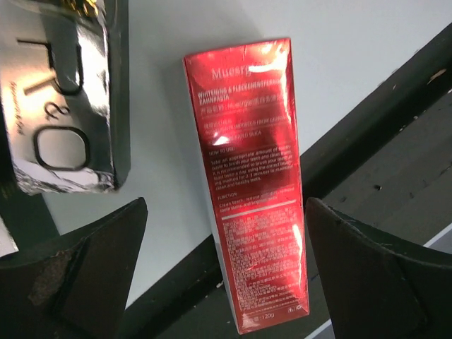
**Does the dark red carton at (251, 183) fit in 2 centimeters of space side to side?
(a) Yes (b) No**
b

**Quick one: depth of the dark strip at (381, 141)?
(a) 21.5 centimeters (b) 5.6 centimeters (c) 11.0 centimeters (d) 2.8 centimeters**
a

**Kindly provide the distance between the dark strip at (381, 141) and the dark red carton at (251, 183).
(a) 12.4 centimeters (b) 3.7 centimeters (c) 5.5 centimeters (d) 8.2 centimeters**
a

